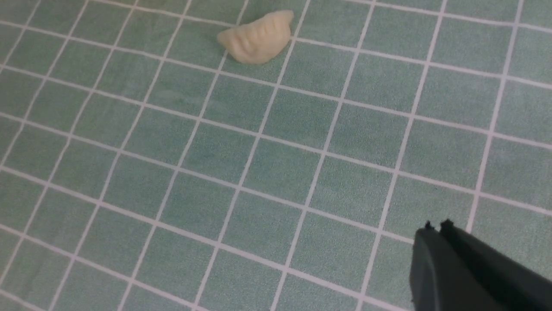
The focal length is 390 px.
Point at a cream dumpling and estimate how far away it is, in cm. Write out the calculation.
Position in the image: (257, 36)
Opposite edges: (228, 53), (290, 29)
Size in pixels = sqrt((290 - 228)^2 + (53 - 29)^2) = 66 px
True size ≈ 5.0 cm
Distance from the camera = focal length * true size / size in pixels = 390 * 5.0 / 66 = 29.5 cm
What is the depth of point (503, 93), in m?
0.26
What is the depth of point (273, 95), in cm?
28.8
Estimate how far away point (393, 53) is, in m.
0.28
